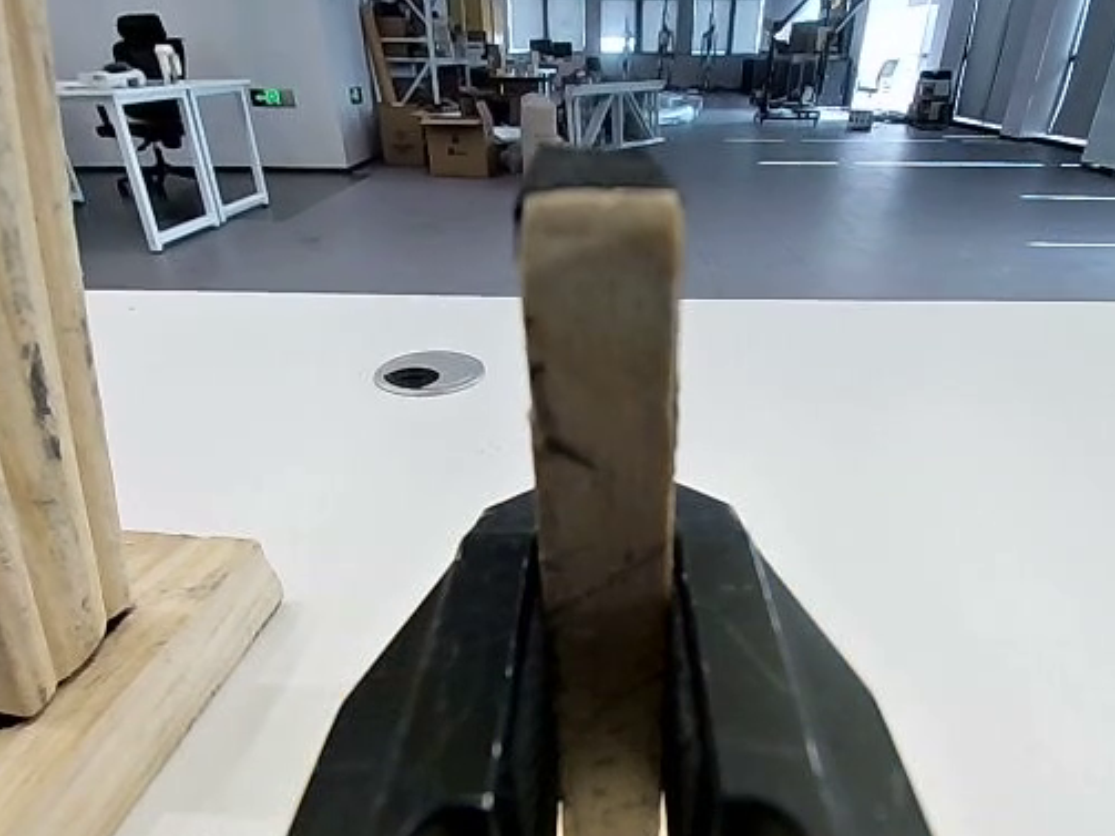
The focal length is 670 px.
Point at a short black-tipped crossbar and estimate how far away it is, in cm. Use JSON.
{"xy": [604, 398], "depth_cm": 5.9}
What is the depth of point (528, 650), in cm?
6.3
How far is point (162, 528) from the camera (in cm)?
23.5
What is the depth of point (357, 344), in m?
0.36
